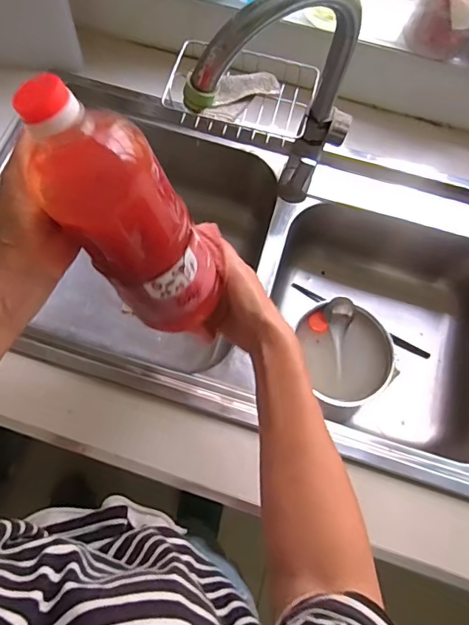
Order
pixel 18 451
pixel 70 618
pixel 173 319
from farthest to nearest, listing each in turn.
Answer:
pixel 18 451 > pixel 173 319 > pixel 70 618

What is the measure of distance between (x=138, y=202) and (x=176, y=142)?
2.222 feet

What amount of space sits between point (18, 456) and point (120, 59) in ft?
3.168

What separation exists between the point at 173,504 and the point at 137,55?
40.11 inches

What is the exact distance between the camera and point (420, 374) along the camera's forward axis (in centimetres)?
79.6

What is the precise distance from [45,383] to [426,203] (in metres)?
0.593

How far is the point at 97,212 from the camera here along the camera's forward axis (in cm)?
30.1

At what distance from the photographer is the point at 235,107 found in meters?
0.585

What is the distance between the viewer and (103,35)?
2.214ft

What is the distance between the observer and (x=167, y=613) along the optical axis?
25.8 cm

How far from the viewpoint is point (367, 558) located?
1.184 feet

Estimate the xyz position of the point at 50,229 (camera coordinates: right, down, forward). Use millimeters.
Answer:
(-130, -59, 325)

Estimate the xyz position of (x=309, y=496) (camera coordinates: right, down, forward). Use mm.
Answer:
(55, 134, 372)

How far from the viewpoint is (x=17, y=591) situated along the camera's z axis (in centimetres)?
26.5

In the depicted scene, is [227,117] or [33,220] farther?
[227,117]

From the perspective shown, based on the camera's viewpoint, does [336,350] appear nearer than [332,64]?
No

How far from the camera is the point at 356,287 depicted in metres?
0.860

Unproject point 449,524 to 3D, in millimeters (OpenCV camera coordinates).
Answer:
(242, 235, 578)

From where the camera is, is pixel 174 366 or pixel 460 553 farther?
pixel 174 366

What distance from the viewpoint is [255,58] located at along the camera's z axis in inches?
22.59

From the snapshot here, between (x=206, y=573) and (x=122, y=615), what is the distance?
4.28 inches

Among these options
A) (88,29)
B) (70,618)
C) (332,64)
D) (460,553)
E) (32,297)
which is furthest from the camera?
(88,29)

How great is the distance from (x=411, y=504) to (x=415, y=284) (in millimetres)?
372
